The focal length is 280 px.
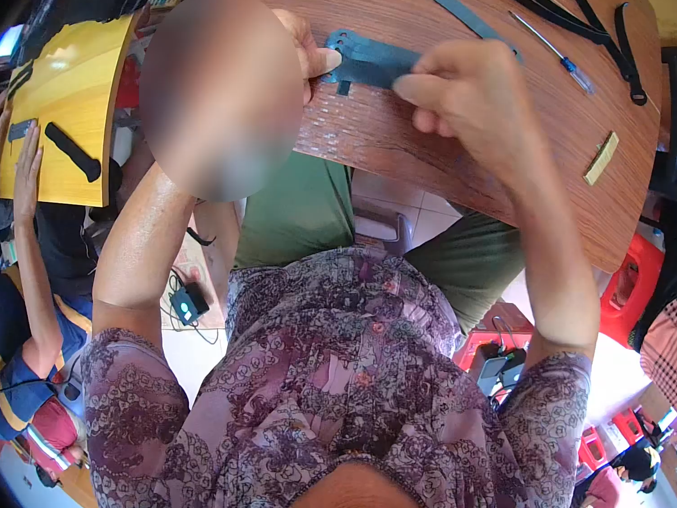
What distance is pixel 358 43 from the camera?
0.183 m

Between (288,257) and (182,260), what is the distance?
39.4 centimetres

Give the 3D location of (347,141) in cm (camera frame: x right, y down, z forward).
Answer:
(0.6, -9.3, 21.7)

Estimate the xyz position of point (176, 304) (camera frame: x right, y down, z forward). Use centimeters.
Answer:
(-38.9, 11.8, 57.6)

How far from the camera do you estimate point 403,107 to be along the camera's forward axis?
204 mm

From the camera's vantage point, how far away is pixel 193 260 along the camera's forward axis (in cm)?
58.9

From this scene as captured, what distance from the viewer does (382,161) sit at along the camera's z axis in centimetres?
22.3

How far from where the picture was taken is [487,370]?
1.581ft

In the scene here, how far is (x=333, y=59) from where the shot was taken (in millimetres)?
182

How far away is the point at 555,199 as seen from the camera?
0.121 meters

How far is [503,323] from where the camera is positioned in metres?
0.504

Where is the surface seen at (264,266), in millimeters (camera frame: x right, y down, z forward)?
(-99, 16, 359)

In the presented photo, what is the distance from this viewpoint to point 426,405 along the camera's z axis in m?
0.193
